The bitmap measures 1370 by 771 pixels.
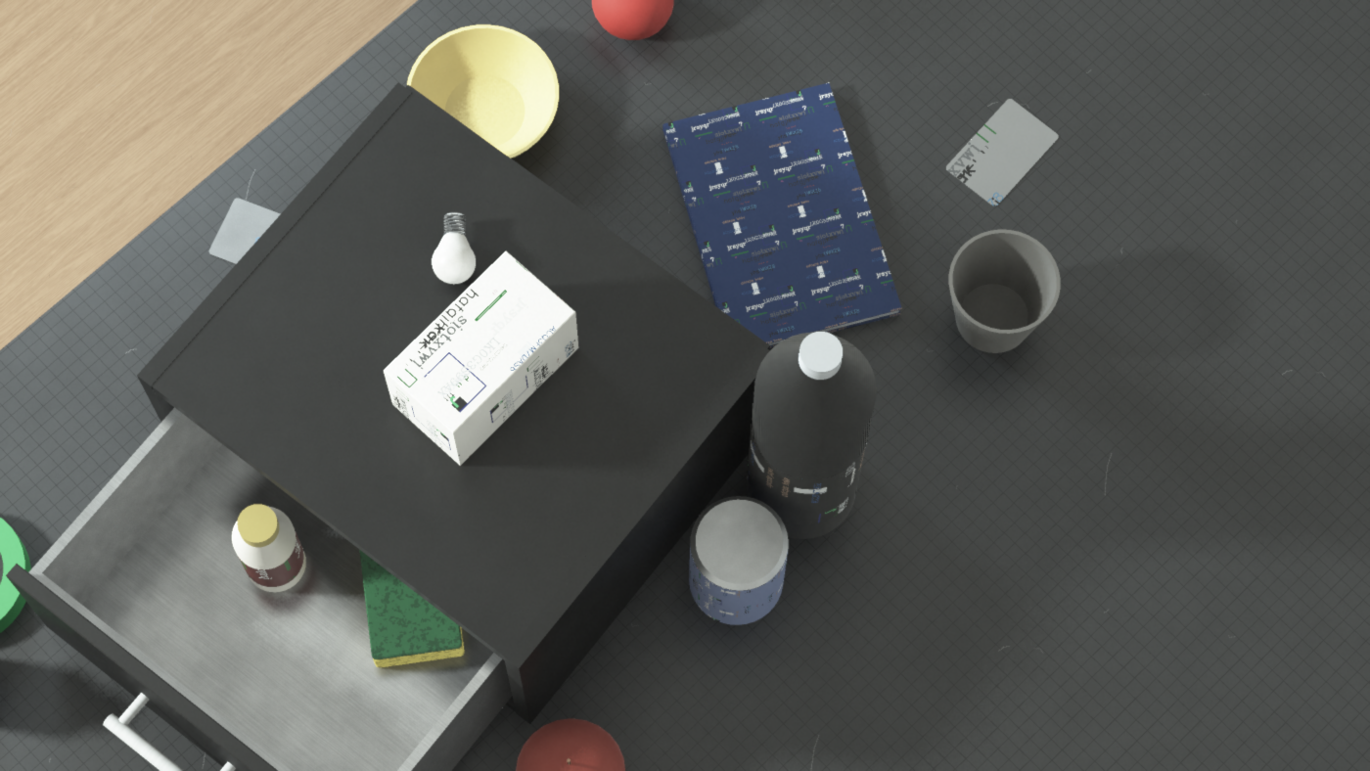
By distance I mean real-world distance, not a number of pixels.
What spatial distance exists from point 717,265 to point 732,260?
1.3 centimetres

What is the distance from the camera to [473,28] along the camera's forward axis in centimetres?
236.0

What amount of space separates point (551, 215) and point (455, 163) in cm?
8.5

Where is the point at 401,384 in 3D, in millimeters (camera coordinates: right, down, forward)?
(-202, -1, 2026)

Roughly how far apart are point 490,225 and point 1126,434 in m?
0.544

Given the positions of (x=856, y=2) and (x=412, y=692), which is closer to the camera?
(x=412, y=692)

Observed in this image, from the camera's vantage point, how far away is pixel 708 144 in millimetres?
2354

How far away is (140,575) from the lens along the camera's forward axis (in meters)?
2.224

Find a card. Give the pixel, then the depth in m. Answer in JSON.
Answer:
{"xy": [1002, 152], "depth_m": 2.367}

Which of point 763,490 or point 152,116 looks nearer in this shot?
point 763,490

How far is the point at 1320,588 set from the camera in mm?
2244

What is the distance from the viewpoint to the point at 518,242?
2144 mm

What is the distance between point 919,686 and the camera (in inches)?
87.23

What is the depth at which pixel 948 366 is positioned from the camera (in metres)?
2.304

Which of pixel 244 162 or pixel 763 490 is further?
pixel 244 162

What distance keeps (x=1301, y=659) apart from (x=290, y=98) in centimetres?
151.4

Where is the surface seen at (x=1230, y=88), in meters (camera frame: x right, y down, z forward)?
(0.458, -0.249, 2.389)

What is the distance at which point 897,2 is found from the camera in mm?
2414

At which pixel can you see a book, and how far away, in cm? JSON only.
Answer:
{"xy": [782, 216], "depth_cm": 233.3}
